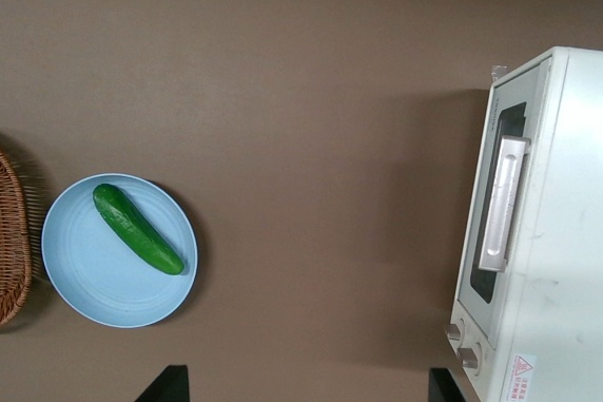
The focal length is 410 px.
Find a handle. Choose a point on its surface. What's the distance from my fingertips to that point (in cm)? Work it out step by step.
Where the fingertips would meet: pixel (316, 368), depth ≈ 15.5 cm
Handle: pixel (513, 148), depth ≈ 38.8 cm
Forward = object depth − fingertip depth = 38.8 − 15.5 = 23.3 cm
Right of the fingertips ≈ 17.4 cm
Down from the fingertips ≈ -13.0 cm
Straight-line distance = √(forward² + right² + down²) = √(23.3² + 17.4² + (-13.0)²) = 31.9 cm
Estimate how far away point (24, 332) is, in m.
0.626
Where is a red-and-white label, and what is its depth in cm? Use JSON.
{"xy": [523, 364], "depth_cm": 40.4}
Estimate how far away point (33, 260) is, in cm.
58.8
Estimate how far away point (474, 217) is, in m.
0.553
